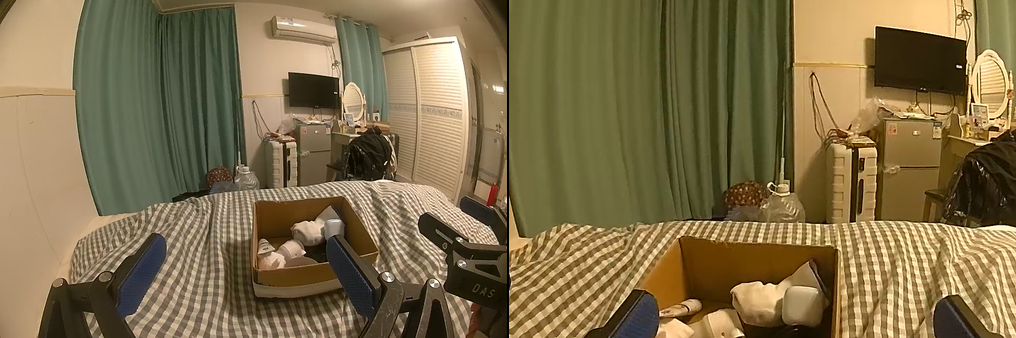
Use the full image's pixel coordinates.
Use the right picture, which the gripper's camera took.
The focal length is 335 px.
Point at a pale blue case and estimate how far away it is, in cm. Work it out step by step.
Position in the image: (802, 304)
Opposite edges: (802, 325), (805, 286)
Apparent span = √((805 - 802)² + (325 - 286)²) = 39 px
Physical span ≈ 4.6 cm
Depth = focal length × physical span / apparent span = 335 × 4.6 / 39 = 39.5 cm
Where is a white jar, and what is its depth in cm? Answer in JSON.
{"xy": [719, 324], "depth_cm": 37.3}
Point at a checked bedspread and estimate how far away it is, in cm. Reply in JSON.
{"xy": [905, 321], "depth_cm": 39.6}
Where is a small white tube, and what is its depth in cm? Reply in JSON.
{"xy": [684, 309], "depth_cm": 39.2}
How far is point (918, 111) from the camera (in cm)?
225.4
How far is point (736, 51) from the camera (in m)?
2.187
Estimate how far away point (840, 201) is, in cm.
201.3
